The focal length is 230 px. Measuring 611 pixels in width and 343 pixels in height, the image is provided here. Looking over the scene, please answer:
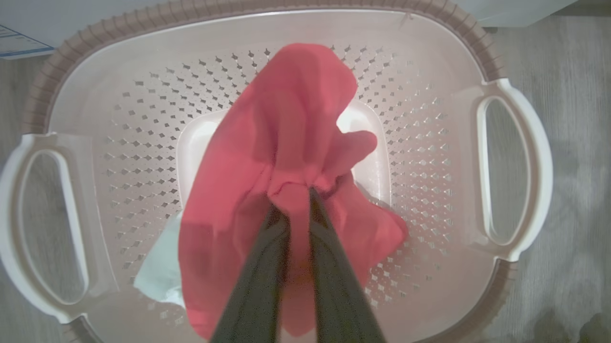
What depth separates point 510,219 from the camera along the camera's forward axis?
1.182ft

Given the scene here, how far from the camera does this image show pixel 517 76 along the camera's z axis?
0.342 meters

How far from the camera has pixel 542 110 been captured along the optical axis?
35.3 cm

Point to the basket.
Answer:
(129,119)

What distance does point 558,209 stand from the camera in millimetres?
373

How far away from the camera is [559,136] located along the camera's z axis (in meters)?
0.361

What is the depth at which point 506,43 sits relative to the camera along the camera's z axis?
335 millimetres

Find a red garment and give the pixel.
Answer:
(287, 119)
